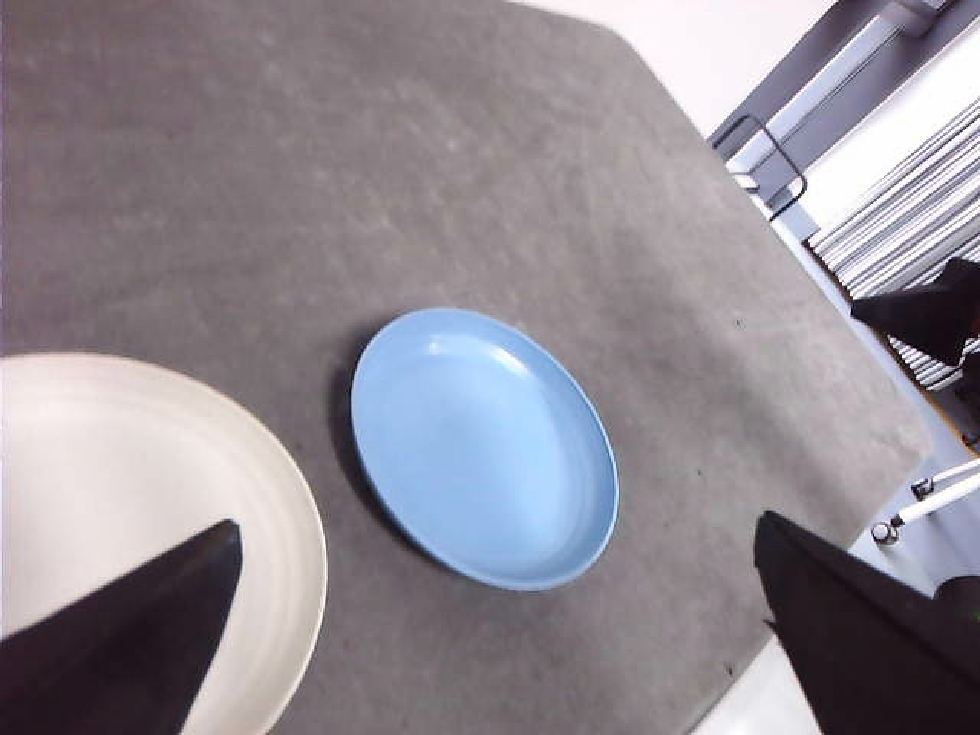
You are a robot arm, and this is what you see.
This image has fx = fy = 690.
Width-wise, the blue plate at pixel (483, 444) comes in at 196 mm.
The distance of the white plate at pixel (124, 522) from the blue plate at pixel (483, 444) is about 214 mm.
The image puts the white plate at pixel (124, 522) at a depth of 322 mm.
